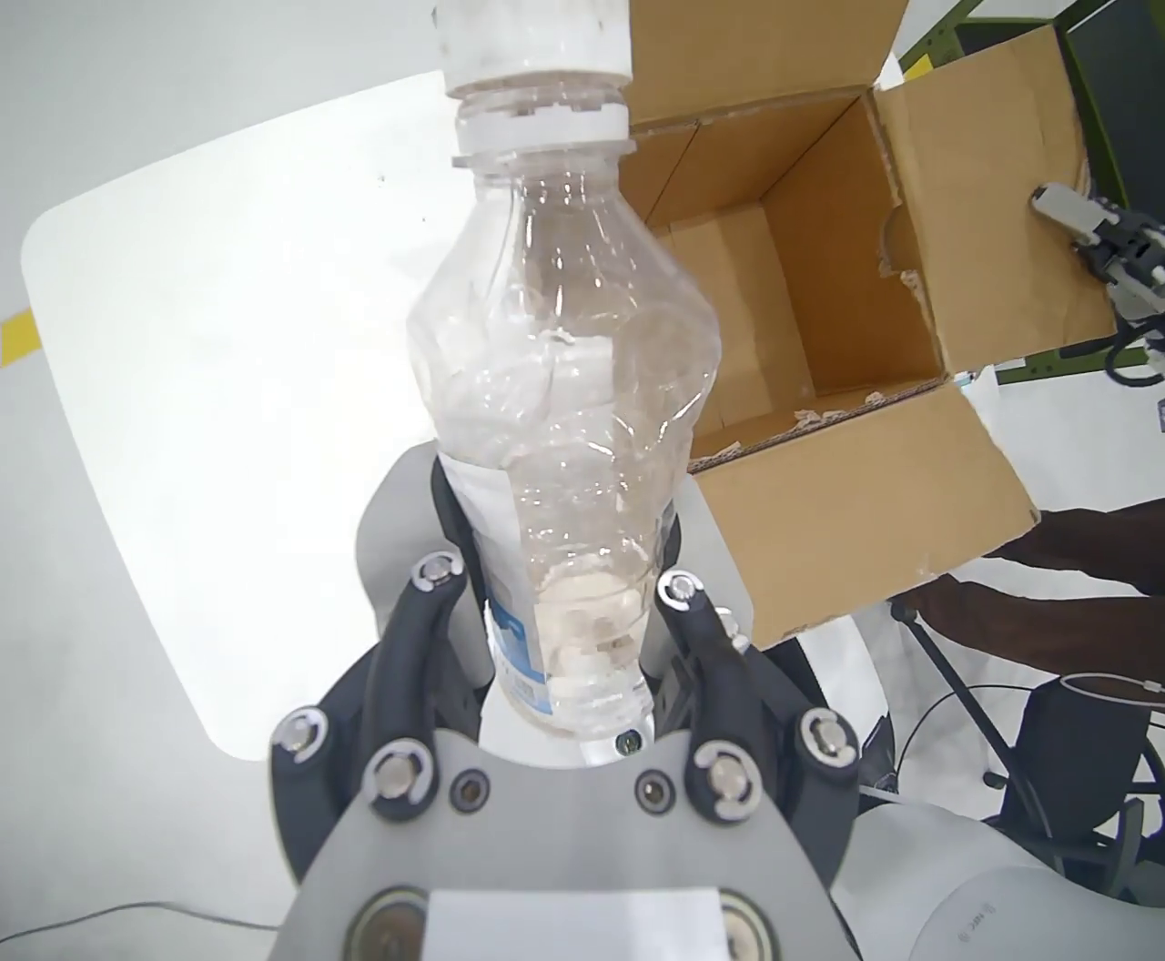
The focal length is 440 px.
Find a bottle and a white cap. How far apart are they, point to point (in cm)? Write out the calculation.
Bottle: pixel (564, 351), depth: about 7.9 cm
White cap: pixel (487, 38), depth: about 6.4 cm
Gap in the image plane: about 4.8 cm
Depth gap = 7.9 - 6.4 = 1.5 cm
Total distance = sqrt(gap in the image plane^2 + depth gap^2) = sqrt(4.8^2 + 1.5^2) = 5.0 cm
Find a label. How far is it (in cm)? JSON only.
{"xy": [483, 491], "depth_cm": 9.5}
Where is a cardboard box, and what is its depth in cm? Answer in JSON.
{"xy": [742, 125], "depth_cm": 27.7}
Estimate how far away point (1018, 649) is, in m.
0.779
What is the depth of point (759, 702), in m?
0.073
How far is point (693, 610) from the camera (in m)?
0.090
